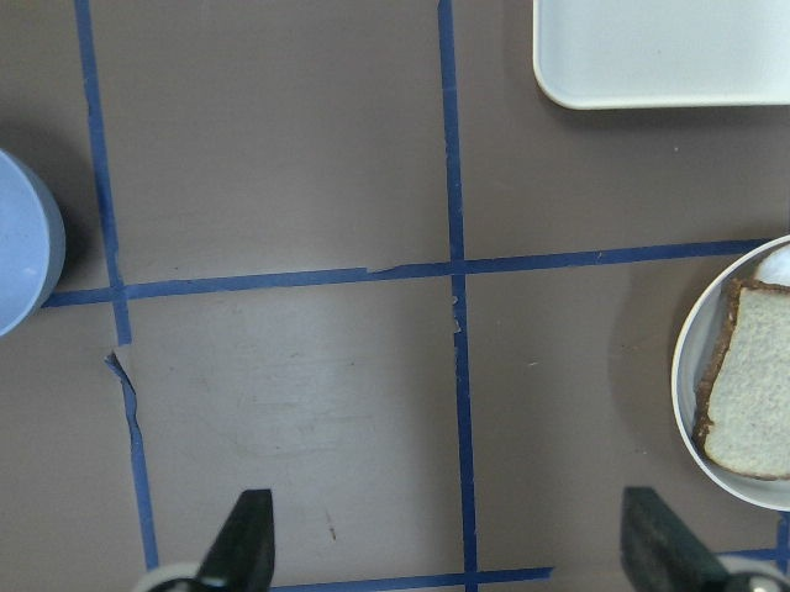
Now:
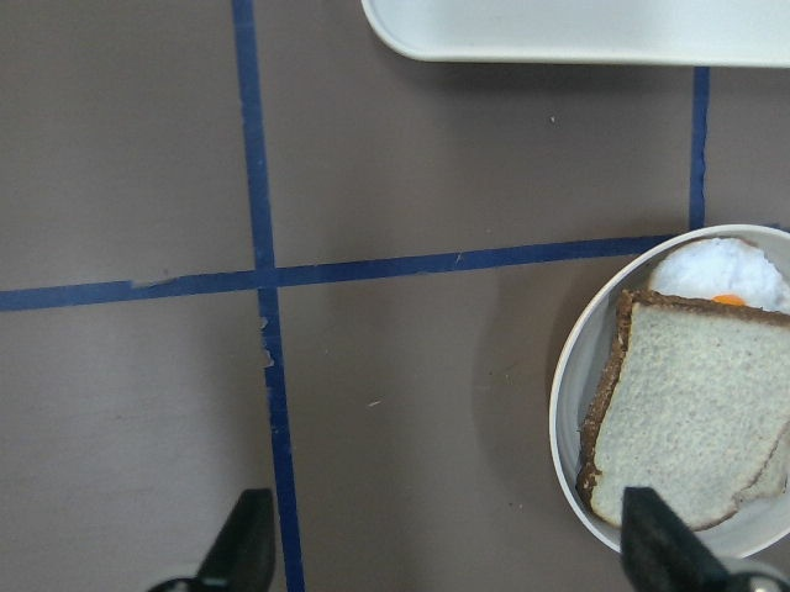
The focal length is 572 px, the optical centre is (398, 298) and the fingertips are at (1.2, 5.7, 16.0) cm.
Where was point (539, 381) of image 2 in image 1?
[663, 352]
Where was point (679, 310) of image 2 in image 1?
[779, 293]
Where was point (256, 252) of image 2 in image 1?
[451, 248]
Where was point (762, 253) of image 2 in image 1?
out of view
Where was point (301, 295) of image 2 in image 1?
[482, 280]
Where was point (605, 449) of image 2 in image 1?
[717, 404]
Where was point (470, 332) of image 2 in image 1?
[608, 312]
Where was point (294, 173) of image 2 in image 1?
[480, 192]
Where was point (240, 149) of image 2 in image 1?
[443, 175]
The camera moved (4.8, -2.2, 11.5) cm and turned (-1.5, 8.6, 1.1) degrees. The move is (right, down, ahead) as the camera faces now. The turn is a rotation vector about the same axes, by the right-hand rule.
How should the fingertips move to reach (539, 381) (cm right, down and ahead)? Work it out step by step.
Same point in image 1: (663, 352)
Lens distortion: small
Without the rotation = (663, 352) rotated by (1.5, -8.6, -1.1) degrees = (565, 330)
Parallax in y = 330 − 381 = -51 px
Pixels from centre = 330 − 298 = 32 px
Depth = (focal length × move down − pixels from centre × move ahead) / parallax = (572 × (-2.2) − 32 × 11.5) / (-51) = (-1258.4 − 368) / (-51) = -1626.4 / (-51) = 31.9 cm
Right of the camera = (x − centre x) × depth / focal length = (539 − 398) × 31.9 / 572 = 7.9 cm
Down from the camera = (y − centre y) × depth / focal length = (381 − 298) × 31.9 / 572 = 4.6 cm
Offset = (right, down, depth) − fingertips = (7.9, 4.6, 31.9) − (1.2, 5.7, 16.0) = (6.7, -1.1, 15.9) cm
Would closing now pinch that exact spot? no
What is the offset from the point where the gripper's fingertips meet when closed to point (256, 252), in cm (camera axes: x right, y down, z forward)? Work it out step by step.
Same point in image 1: (451, 248)
Lens distortion: small
Without the rotation = (451, 248) rotated by (1.5, -8.6, -1.1) degrees = (364, 233)
Parallax in x = 364 − 256 = 108 px
Pixels from centre = 364 − 398 = -34 px
Depth = (focal length × move right − pixels from centre × move ahead) / parallax = (572 × 4.8 − (-34) × 11.5) / 108 = (2745.6 − (-391)) / 108 = 3136.6 / 108 = 29.0 cm
Right of the camera = (x − centre x) × depth / focal length = (256 − 398) × 29.0 / 572 = -7.2 cm
Down from the camera = (y − centre y) × depth / focal length = (252 − 298) × 29.0 / 572 = -2.3 cm
Offset = (right, down, depth) − fingertips = (-7.2, -2.3, 29.0) − (1.2, 5.7, 16.0) = (-8.4, -8.0, 13.0) cm
Would closing now pinch that exact spot? no
